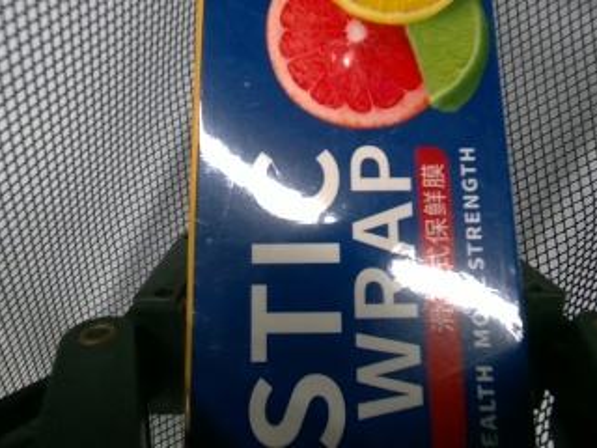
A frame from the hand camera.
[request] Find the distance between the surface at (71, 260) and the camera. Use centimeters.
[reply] About 20.2cm.
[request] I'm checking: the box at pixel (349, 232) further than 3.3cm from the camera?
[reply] Yes.
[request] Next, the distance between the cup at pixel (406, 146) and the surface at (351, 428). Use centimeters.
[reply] I don't see the cup anywhere in the frame.
